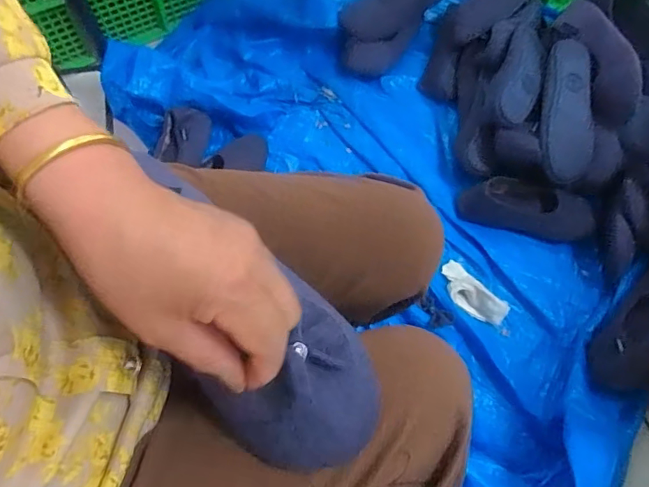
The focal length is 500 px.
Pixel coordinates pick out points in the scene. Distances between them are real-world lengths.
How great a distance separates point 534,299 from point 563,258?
11.1 cm

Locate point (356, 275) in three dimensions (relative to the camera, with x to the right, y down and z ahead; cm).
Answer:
(2.5, 2.4, 37.9)

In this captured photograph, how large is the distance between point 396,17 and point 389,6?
1.08 inches

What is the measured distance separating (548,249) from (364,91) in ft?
1.560

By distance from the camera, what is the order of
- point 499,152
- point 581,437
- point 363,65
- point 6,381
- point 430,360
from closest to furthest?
point 6,381, point 430,360, point 581,437, point 499,152, point 363,65

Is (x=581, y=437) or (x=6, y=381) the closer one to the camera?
(x=6, y=381)

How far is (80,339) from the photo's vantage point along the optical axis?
10.66 inches

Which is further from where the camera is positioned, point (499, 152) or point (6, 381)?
point (499, 152)

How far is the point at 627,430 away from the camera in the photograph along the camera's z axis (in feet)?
2.386

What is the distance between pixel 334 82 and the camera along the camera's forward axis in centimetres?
101.8

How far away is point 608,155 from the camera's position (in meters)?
0.863

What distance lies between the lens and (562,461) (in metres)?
0.741

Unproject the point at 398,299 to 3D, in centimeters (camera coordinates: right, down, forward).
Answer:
(6.3, 4.8, 42.7)

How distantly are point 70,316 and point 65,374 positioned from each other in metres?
0.032

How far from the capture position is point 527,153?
2.791 feet

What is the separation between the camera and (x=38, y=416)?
0.253m

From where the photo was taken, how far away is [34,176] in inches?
8.92

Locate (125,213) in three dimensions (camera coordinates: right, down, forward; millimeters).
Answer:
(-92, -14, 229)

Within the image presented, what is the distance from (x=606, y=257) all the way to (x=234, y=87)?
0.778 meters

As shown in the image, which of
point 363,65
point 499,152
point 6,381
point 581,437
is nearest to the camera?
point 6,381

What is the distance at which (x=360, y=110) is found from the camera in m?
1.008

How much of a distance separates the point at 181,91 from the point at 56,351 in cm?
72.4

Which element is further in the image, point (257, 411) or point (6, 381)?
point (257, 411)
